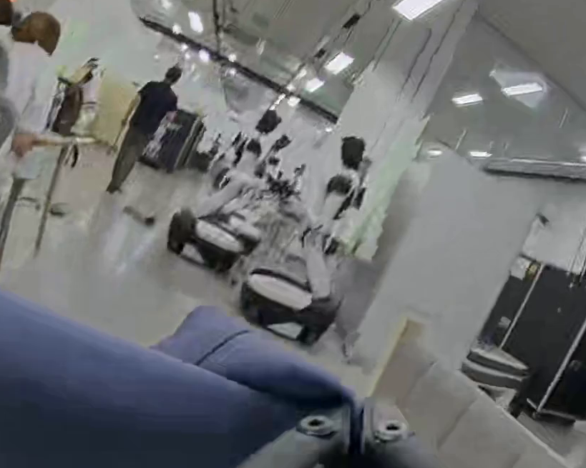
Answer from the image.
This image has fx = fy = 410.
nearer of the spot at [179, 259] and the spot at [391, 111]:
the spot at [179, 259]
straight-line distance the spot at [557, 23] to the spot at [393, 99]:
9 ft
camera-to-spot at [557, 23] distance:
15 ft
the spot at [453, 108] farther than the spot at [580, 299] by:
11 ft
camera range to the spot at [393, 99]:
19 ft
